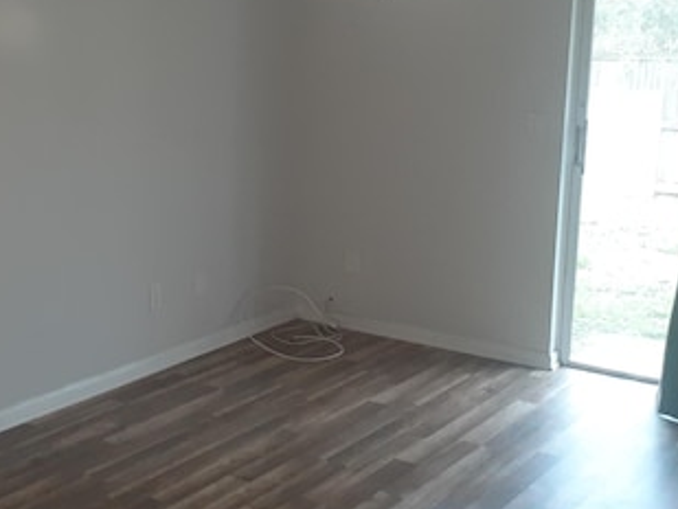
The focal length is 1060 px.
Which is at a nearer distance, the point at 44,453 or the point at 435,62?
the point at 44,453

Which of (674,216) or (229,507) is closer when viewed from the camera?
(229,507)

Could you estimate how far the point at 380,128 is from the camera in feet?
18.6

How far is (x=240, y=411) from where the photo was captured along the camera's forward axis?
4.69 m

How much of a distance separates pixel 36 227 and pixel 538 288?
2482mm

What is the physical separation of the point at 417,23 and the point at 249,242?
1.44 metres

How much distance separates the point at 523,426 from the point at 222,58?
228 centimetres

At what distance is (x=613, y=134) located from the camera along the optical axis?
521cm

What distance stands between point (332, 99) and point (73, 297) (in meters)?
1.94

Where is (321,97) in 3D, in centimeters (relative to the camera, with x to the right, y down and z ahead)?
(-10, -85, 579)

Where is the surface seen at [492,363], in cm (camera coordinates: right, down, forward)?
(76, 54, 550)

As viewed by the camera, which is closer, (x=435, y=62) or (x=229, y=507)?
(x=229, y=507)

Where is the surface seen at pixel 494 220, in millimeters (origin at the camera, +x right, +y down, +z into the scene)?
(763, -172, 5422)

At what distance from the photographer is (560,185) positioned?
5.24 meters

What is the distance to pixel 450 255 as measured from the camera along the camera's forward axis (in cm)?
558

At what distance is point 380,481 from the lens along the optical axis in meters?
4.07

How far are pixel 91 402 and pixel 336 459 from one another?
46.2 inches

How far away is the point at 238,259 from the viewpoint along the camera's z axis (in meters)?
5.64

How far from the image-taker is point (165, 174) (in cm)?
502

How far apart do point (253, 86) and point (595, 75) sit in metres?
1.69

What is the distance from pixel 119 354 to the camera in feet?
16.0
